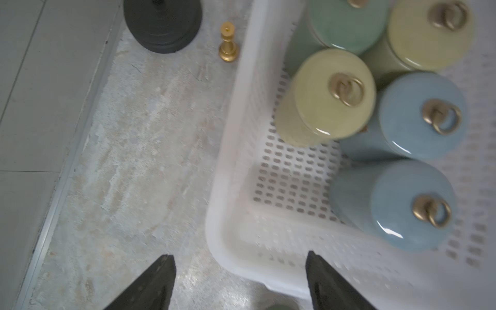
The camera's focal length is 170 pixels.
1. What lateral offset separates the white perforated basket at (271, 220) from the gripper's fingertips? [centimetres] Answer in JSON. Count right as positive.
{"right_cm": 4.1}
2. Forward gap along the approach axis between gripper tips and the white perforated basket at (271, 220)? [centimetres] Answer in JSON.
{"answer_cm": 11.9}
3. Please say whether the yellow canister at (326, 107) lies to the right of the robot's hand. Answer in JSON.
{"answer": true}
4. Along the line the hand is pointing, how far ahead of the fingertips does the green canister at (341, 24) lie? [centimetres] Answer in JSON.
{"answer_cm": 13.7}
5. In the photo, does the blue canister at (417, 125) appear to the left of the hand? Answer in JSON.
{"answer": false}
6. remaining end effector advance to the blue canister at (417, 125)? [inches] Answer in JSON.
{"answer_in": 3.7}
